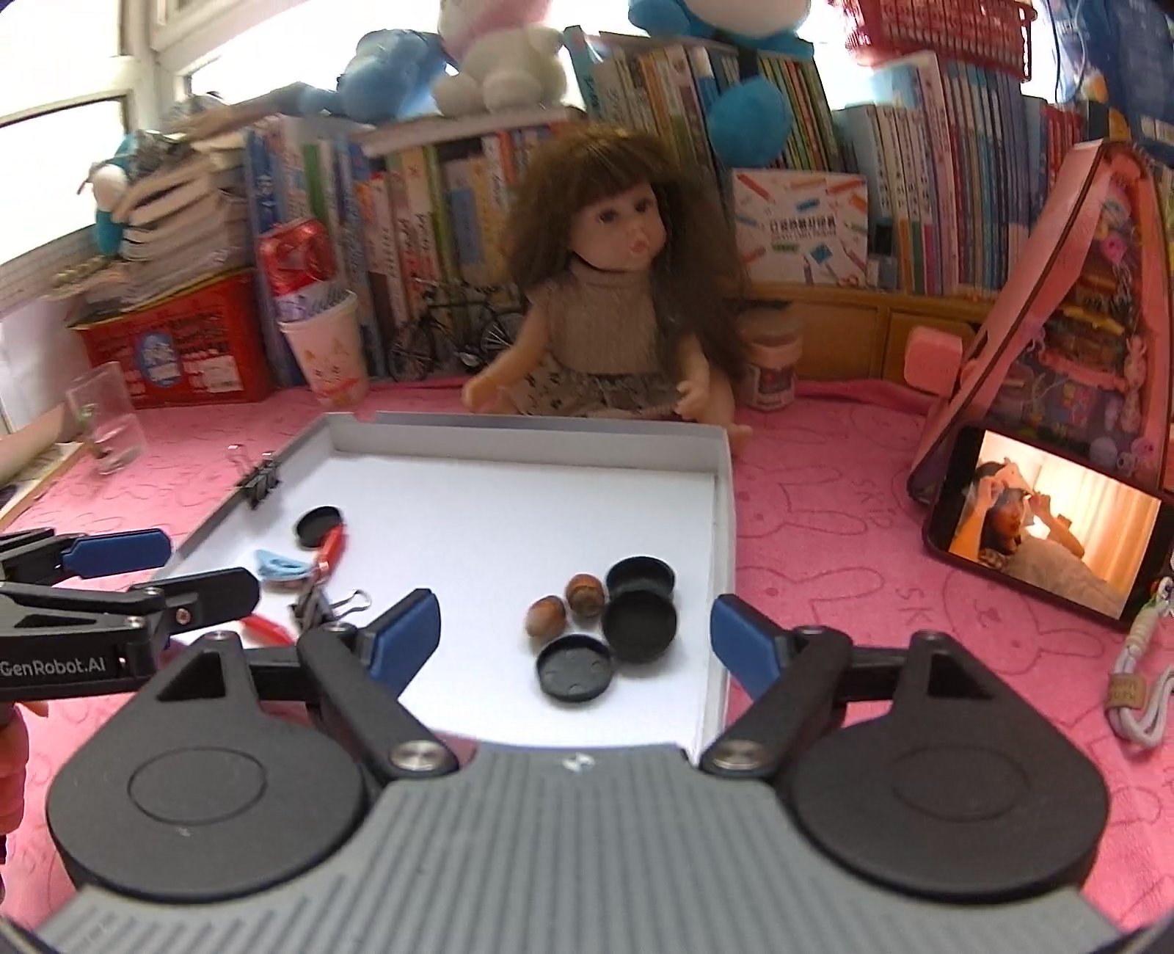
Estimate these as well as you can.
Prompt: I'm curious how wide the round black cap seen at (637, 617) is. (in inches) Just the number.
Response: 1.3

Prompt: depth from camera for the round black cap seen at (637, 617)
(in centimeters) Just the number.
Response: 23.5

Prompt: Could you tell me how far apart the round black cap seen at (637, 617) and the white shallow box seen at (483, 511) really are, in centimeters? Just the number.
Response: 13.5

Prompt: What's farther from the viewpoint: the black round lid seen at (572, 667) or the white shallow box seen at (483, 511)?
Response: white shallow box

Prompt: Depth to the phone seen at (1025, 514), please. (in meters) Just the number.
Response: 0.228

